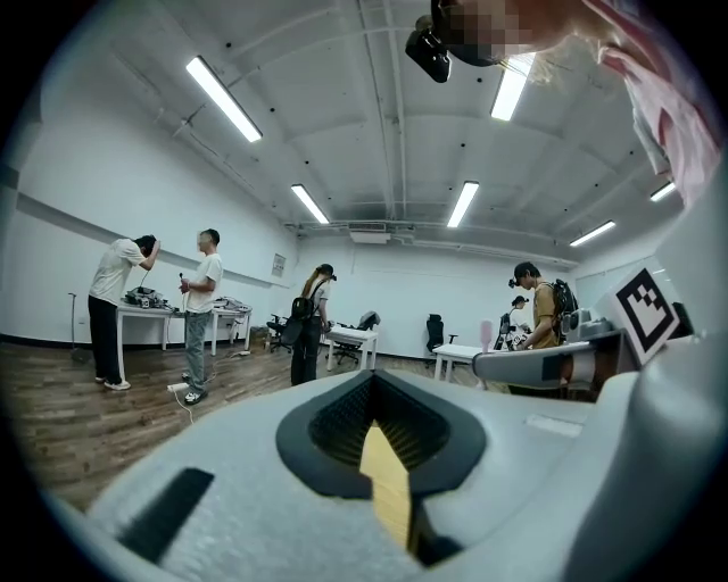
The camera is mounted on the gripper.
The range offset of the surface at (x=374, y=266) beyond the surface at (x=320, y=133) is 2.34 metres.
The z-distance from the camera to the surface at (x=222, y=327) is 2.57 metres.
Checking the surface at (x=473, y=293) against the surface at (x=286, y=316), the one with less depth is the surface at (x=473, y=293).
Taking depth into account, the surface at (x=222, y=327) and the surface at (x=473, y=293) are 5.35 metres apart.
The actual distance between the surface at (x=320, y=133) and the surface at (x=305, y=144) is close to 0.32 metres.
The surface at (x=305, y=144) has a depth from the camera of 2.05 metres.
Relative to the camera, the surface at (x=489, y=277) sits at a depth of 3.67 metres.
